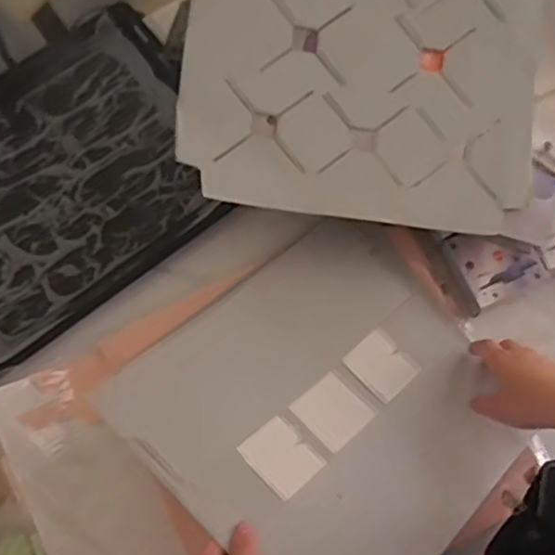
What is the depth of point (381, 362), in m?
0.67
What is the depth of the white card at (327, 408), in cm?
63.4
